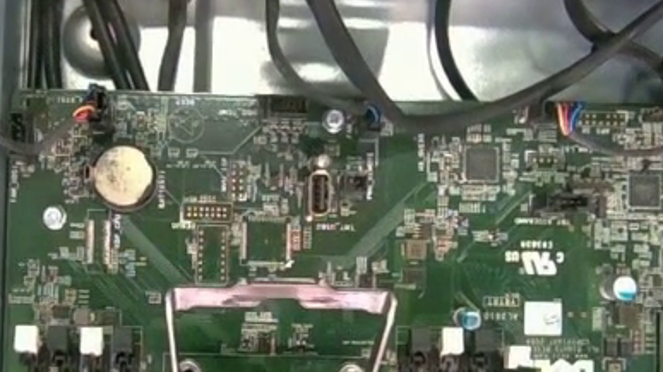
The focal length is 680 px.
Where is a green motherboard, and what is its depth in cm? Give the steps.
Location: (525, 256)
Edges: (4, 359), (660, 359)
Apparent size = 660 − 4 = 656 px
Actual size ≈ 22.9 cm
Depth = focal length × actual size ÷ apparent size = 680 × 22.9 ÷ 656 = 23.7 cm
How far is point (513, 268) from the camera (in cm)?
23.8
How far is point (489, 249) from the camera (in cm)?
23.8
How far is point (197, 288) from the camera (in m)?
0.232
